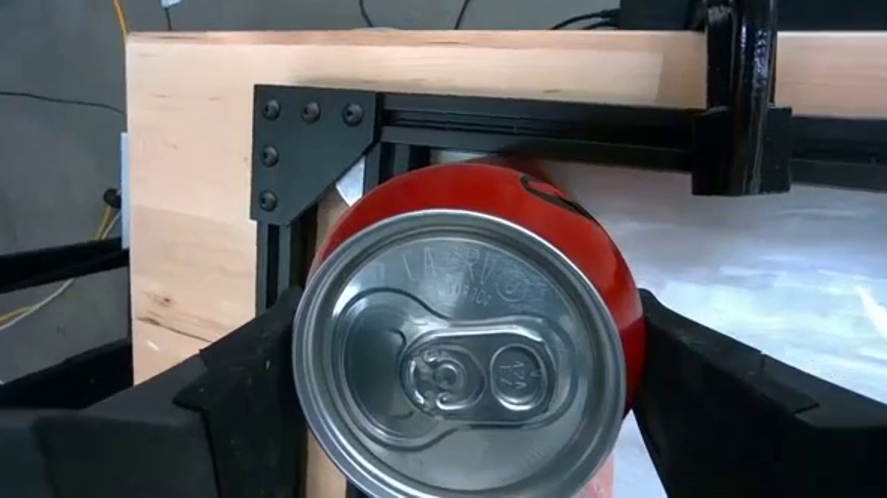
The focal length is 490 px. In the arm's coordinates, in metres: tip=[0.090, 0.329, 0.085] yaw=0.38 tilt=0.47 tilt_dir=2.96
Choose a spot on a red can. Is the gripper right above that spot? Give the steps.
Red can: pixel (469, 350)
Where the gripper would land: (471, 316)
Gap right in the image: about 0.008 m
Gap up in the image: about 0.002 m
Image right, in the arm's axes = (cos(yaw), sin(yaw)) = (cos(0.38), sin(0.38)) = (0.929, 0.371)
Image up, in the arm's axes = (-sin(yaw), cos(yaw)) = (-0.371, 0.929)
Move = gap right * image right + gap up * image up = 0.008 * (0.929, 0.371) + 0.002 * (-0.371, 0.929) = (0.007, 0.005) m
Target = tip + move = (0.090, 0.329) + (0.007, 0.005) = (0.097, 0.334) m
Length of the move = sqrt(0.007^2 + 0.005^2) = 0.009 m
Lined up (within 0.02 m)? 0.009 < 0.02, so yes
